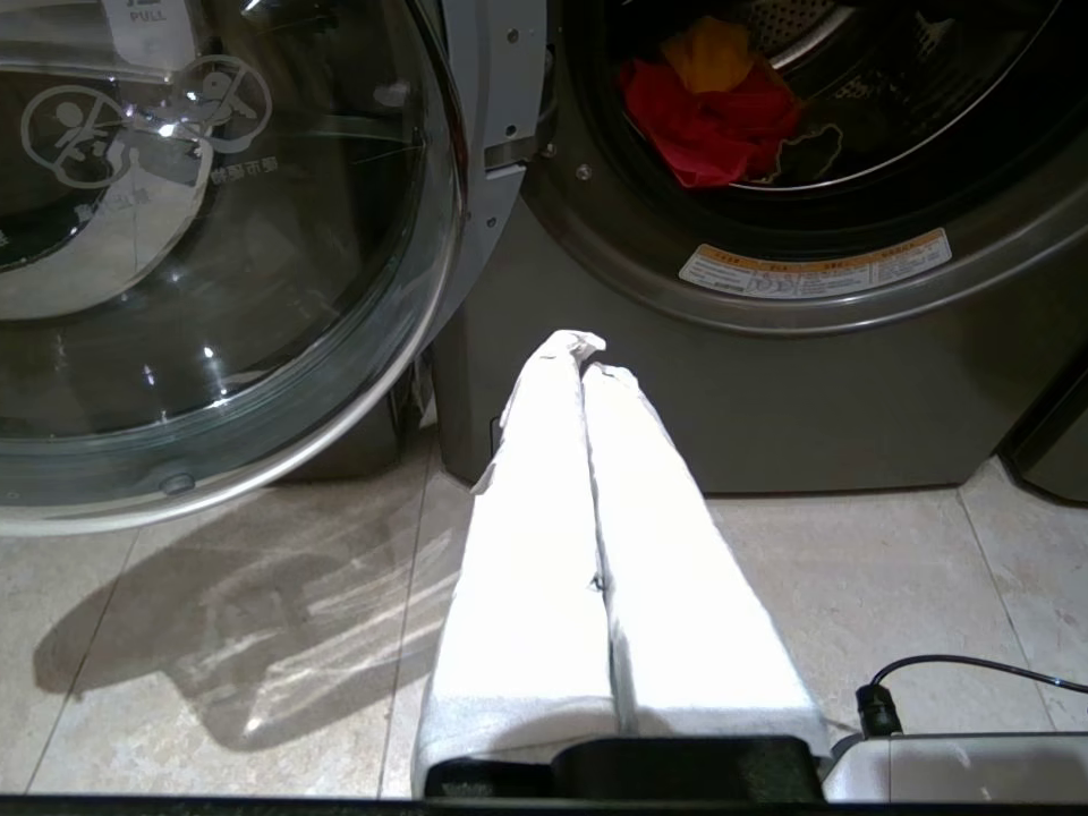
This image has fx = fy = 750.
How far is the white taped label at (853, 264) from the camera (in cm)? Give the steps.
Actual span ≈ 23.6 cm
Edge pixels: (679, 277), (951, 258)
Span in the image = √((951 - 679)² + (277 - 258)²) = 273 px
Depth = focal length × actual span / span in the image = 750 × 23.6 / 273 = 64.8 cm
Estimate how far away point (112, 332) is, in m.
0.448
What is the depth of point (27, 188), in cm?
38.0
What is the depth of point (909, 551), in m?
0.843
